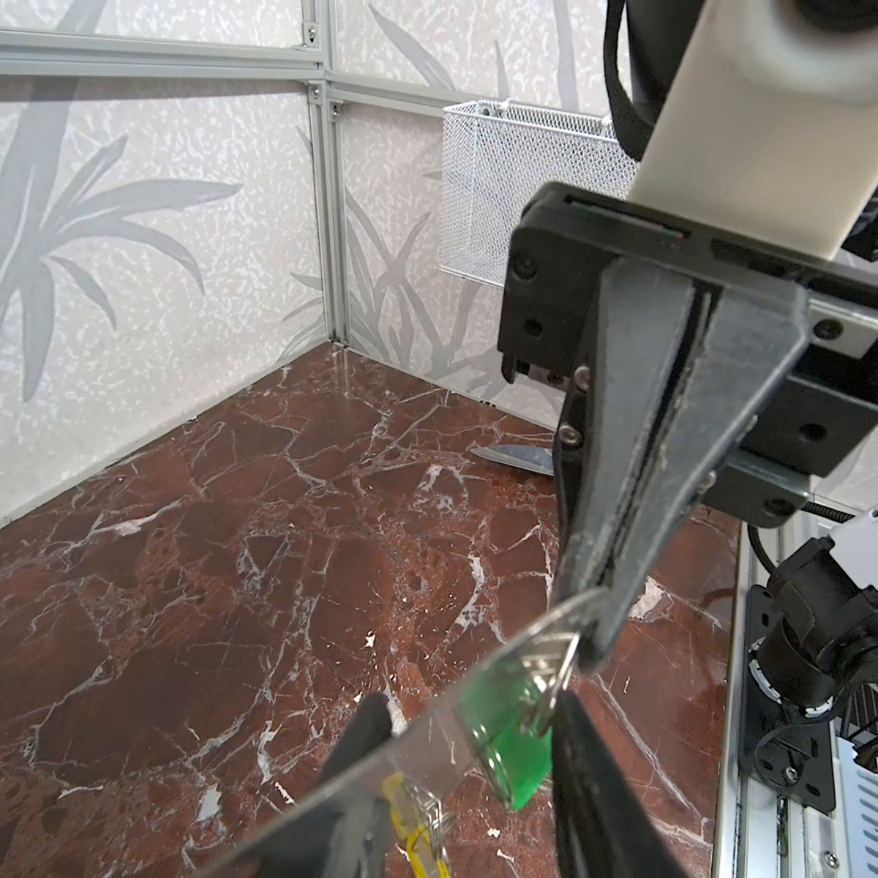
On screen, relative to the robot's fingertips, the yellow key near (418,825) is lower.
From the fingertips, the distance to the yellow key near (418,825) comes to 1.7 centimeters.
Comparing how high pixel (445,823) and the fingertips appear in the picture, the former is lower.
